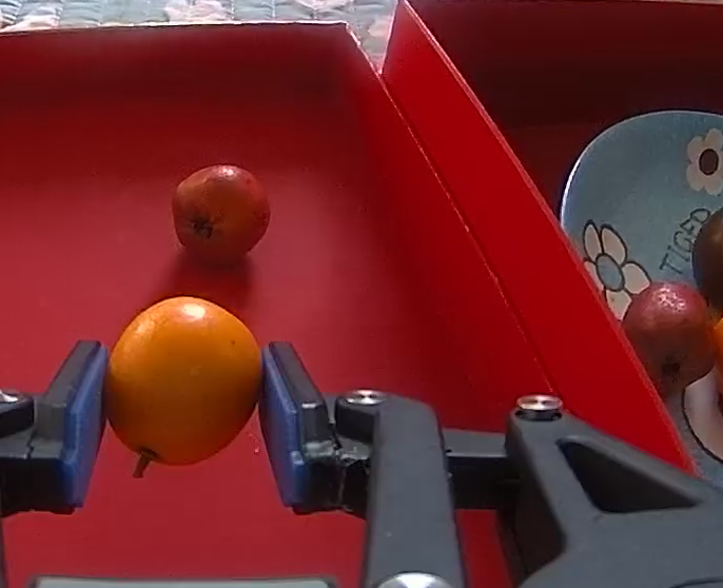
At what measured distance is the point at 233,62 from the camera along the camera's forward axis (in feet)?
0.938

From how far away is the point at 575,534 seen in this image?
76 millimetres

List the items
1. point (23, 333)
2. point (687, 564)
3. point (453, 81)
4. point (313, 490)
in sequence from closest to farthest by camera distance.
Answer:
point (687, 564) < point (313, 490) < point (23, 333) < point (453, 81)

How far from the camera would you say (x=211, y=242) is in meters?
0.234

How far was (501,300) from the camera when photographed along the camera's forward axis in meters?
0.223

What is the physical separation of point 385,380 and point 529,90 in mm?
139

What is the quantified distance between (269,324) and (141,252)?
4.7 centimetres

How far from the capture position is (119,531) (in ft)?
0.605

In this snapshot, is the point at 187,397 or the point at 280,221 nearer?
the point at 187,397

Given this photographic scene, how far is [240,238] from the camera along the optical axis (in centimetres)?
23.4

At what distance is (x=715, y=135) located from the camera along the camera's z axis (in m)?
0.308

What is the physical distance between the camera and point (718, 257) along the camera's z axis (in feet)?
0.861

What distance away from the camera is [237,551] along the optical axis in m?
0.190

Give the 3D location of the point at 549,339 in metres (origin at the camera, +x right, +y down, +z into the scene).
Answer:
(0.050, 0.013, 0.205)

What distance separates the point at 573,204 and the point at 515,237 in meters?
0.054

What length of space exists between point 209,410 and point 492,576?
100 mm

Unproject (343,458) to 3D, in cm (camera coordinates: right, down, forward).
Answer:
(-0.2, 2.3, 10.9)

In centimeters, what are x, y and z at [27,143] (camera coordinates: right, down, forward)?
(-11.6, -5.2, 25.4)

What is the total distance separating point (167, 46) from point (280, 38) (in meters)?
0.044

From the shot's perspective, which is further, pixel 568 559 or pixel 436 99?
pixel 436 99

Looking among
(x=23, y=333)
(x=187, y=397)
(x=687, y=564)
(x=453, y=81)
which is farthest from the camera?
(x=453, y=81)

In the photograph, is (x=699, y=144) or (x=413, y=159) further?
(x=699, y=144)

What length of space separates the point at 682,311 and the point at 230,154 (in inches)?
6.45
